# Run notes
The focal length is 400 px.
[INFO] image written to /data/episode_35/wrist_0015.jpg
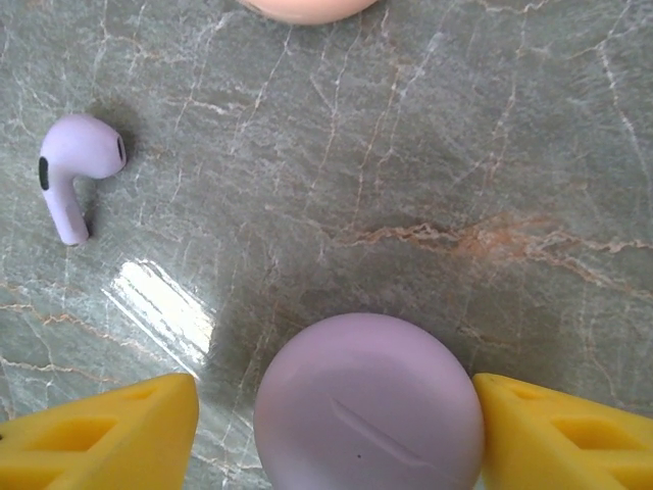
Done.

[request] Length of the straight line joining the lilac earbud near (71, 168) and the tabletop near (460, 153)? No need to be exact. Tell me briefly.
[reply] It's about 9 centimetres.
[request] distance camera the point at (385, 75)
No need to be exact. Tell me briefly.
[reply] About 9 centimetres.
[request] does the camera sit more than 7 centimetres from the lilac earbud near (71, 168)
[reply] Yes
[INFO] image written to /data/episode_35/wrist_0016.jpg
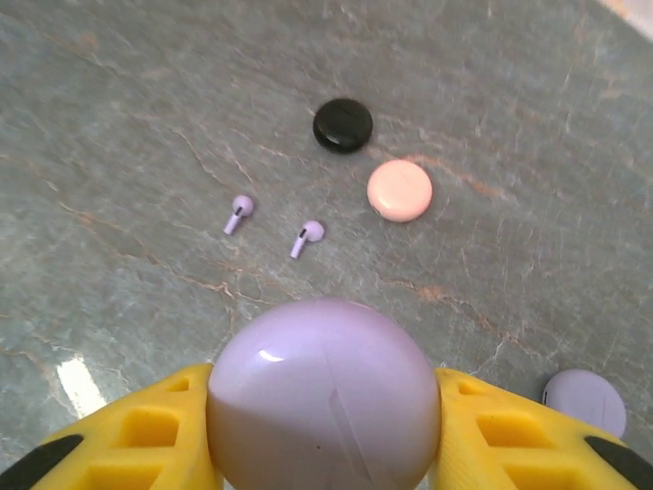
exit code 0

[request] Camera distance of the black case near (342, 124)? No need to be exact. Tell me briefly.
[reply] About 32 centimetres from the camera.
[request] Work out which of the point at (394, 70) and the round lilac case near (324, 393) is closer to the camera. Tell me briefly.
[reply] The round lilac case near (324, 393) is closer to the camera.
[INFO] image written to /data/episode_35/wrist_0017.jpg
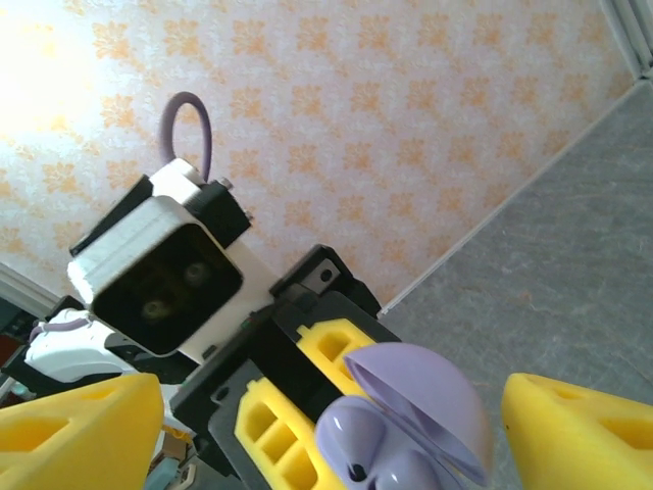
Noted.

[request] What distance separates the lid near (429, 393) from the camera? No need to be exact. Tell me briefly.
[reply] Its depth is about 9 centimetres.
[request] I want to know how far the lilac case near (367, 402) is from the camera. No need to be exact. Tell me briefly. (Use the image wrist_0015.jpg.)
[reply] Depth: 8 centimetres.
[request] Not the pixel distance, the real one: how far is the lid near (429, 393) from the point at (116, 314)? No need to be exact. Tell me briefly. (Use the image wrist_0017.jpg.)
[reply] About 9 centimetres, straight-line.
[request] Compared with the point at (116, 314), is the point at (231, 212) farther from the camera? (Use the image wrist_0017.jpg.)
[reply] Yes
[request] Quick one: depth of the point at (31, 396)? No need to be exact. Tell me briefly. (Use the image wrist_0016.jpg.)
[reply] 27 centimetres, roughly.
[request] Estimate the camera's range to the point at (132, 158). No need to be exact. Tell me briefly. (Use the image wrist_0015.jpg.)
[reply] Approximately 10 centimetres.
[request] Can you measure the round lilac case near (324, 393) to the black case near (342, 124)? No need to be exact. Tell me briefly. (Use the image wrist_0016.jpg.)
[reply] ~28 centimetres
